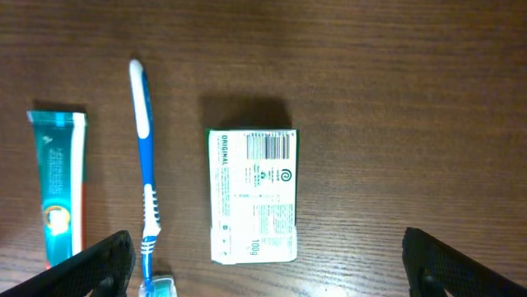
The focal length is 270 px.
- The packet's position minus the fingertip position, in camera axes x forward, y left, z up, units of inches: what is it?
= (2.8, 0.2, 0.2)
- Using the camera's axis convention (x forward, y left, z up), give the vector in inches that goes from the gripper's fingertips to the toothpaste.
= (3.2, 5.1, 0.3)
